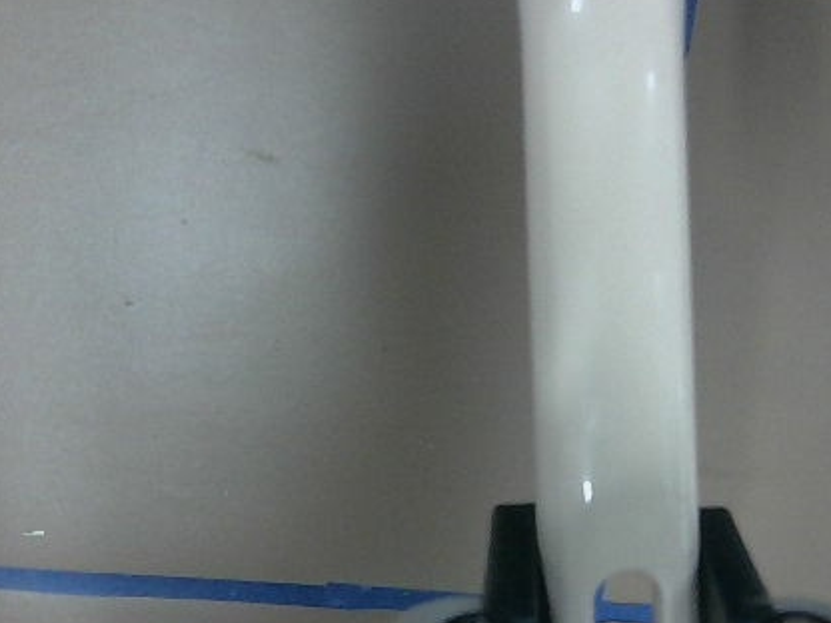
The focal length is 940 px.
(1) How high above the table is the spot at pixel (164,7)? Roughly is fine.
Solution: 0 millimeters.
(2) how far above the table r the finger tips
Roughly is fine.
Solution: 176 millimeters.
